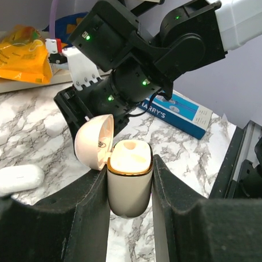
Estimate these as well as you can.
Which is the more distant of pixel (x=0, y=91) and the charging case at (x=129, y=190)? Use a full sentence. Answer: Of pixel (x=0, y=91) and the charging case at (x=129, y=190), the one farther from the camera is pixel (x=0, y=91).
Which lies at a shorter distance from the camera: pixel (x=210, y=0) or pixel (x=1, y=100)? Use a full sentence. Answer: Measured from the camera, the closer of pixel (x=210, y=0) and pixel (x=1, y=100) is pixel (x=210, y=0).
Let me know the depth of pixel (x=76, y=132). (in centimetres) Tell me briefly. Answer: Pixel (x=76, y=132) lies at roughly 36.2 cm from the camera.
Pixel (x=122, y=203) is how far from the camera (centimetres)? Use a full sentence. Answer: Relative to the camera, pixel (x=122, y=203) sits at a depth of 10.6 cm.
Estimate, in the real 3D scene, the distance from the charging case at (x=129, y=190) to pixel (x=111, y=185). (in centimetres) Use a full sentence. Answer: The estimated distance from pixel (x=111, y=185) to the charging case at (x=129, y=190) is 0.9 cm.
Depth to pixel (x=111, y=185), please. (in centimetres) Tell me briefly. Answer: The camera's distance to pixel (x=111, y=185) comes out to 10.6 cm.
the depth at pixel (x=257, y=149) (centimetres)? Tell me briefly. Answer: The distance from the camera to pixel (x=257, y=149) is 41.9 cm.
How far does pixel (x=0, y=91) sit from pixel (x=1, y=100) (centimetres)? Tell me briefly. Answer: The Euclidean distance from pixel (x=1, y=100) to pixel (x=0, y=91) measures 2.0 cm.
